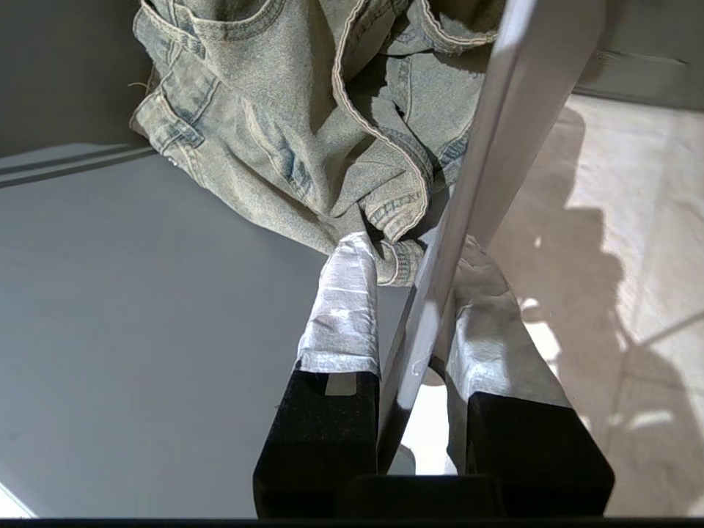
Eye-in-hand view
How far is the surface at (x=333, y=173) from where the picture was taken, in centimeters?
32.1 cm
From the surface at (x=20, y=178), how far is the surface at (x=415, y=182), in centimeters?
25.7 cm
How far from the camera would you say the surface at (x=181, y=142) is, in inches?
14.6 in
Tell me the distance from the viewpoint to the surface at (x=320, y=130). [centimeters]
30.2 cm
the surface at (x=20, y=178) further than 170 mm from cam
Yes
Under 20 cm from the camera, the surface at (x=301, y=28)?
No
